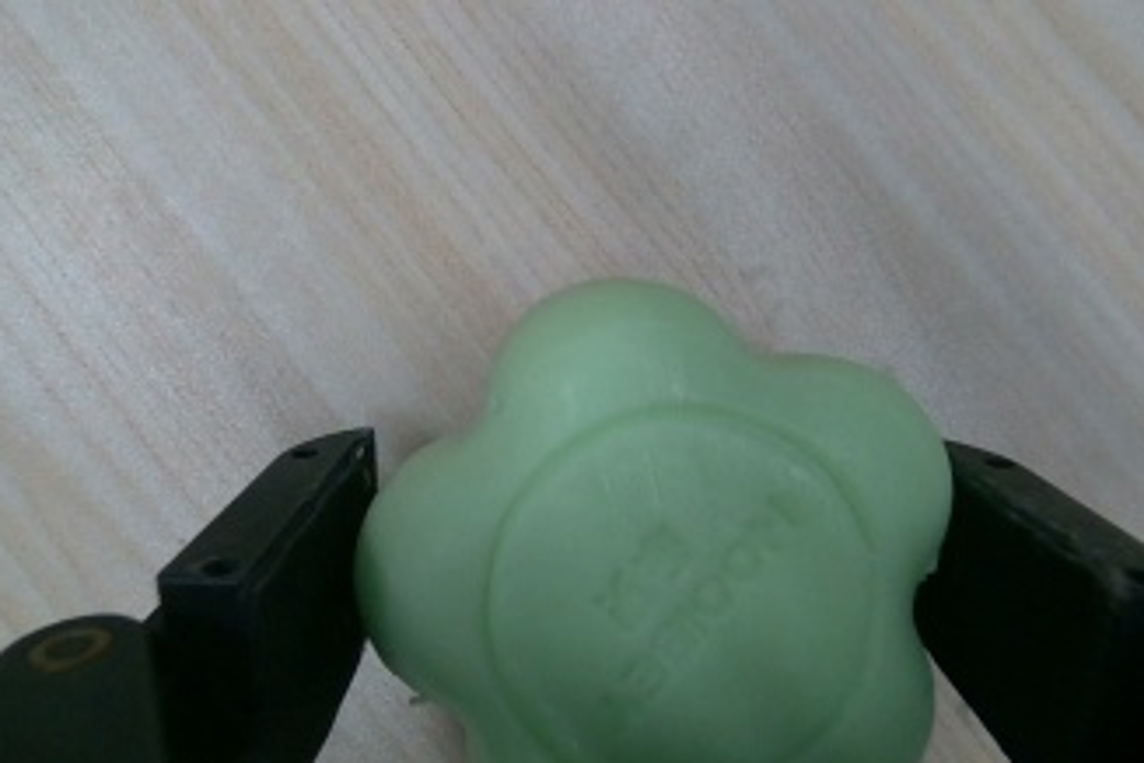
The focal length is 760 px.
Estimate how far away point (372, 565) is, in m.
0.07
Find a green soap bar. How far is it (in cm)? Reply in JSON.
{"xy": [648, 551], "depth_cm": 6.3}
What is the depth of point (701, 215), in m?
0.11
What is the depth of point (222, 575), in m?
0.06
